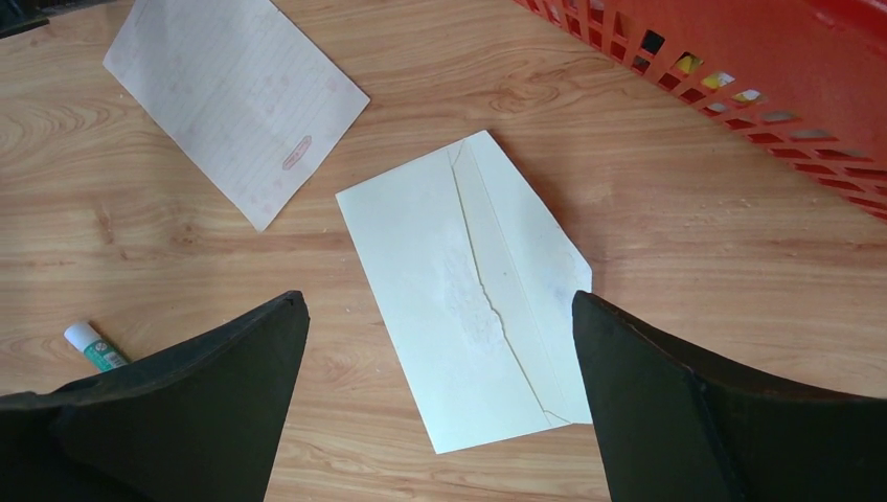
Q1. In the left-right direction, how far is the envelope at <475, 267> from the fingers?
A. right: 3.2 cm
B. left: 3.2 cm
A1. A

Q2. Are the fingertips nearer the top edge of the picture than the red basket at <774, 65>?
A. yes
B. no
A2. B

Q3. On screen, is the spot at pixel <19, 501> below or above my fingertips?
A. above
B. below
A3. B

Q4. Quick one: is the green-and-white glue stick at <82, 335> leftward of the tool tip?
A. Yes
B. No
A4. A

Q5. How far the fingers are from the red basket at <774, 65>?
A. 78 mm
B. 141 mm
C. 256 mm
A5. B

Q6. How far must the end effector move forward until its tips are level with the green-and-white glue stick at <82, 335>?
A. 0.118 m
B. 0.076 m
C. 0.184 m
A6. A

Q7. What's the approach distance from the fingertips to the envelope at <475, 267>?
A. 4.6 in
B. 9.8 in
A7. A

